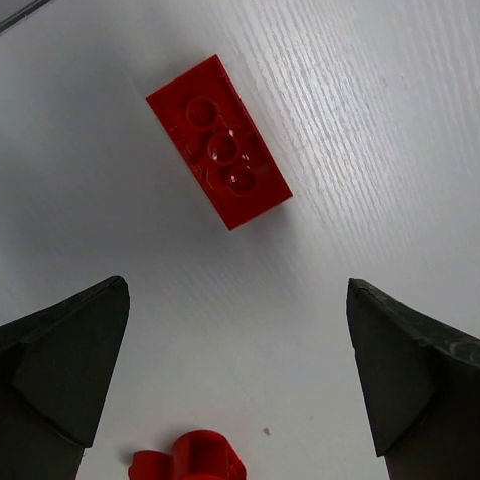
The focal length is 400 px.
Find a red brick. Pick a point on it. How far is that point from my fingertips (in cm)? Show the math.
Where the fingertips would meet: at (235, 286), depth ≈ 14.9 cm
Red brick: at (219, 170), depth ≈ 16.3 cm
Ahead = object depth − fingertip depth = 16.3 − 14.9 = 1.4 cm
Right of the fingertips ≈ -0.7 cm
Down from the fingertips ≈ -4.6 cm
Total distance = √(ahead² + right² + down²) = √(1.4² + (-0.7)² + (-4.6)²) = 4.9 cm
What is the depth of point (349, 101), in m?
0.176
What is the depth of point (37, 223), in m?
0.188
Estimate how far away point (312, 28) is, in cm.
16.4
